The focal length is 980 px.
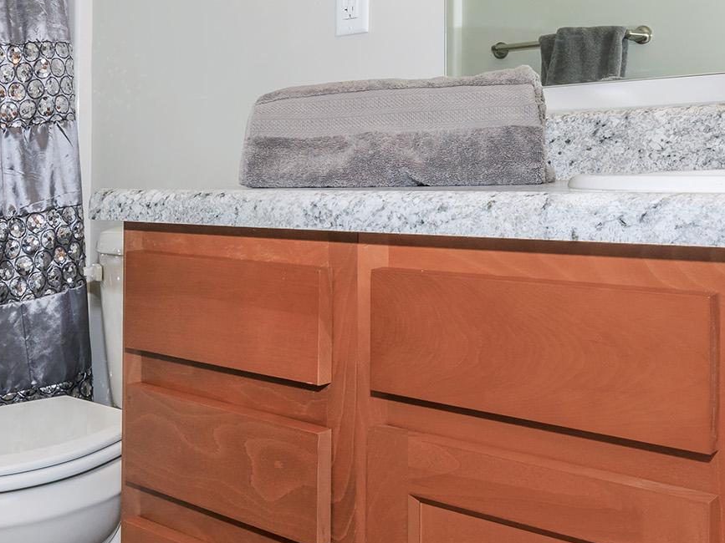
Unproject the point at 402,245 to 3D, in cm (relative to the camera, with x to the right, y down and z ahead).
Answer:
(4, -3, 92)

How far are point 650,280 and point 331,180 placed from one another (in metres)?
0.52

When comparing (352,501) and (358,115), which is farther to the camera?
(358,115)

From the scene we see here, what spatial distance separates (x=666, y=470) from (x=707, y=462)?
0.03 m

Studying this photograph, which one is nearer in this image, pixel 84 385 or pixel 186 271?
pixel 186 271

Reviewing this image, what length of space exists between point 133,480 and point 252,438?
0.26 metres

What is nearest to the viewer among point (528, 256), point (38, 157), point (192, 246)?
point (528, 256)

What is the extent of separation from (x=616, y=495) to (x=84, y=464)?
1.01 m

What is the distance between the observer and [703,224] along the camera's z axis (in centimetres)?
72

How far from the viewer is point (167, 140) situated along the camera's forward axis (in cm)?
203

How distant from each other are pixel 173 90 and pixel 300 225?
1114 millimetres

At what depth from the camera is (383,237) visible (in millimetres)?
938

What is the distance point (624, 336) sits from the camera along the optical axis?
77 cm

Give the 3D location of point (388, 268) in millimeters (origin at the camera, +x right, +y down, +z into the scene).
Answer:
(24, -4, 934)

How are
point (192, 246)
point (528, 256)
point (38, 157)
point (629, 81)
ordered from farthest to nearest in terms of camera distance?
point (38, 157) → point (629, 81) → point (192, 246) → point (528, 256)

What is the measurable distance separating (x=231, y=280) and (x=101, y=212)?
248mm

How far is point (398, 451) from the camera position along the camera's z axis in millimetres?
934

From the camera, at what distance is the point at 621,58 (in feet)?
4.53

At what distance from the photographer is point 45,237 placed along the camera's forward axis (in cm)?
203

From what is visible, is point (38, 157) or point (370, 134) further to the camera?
point (38, 157)

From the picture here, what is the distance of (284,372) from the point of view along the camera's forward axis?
1.02 metres

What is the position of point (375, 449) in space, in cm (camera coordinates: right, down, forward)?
(1, 17, 95)

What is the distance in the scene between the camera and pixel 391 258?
932 mm
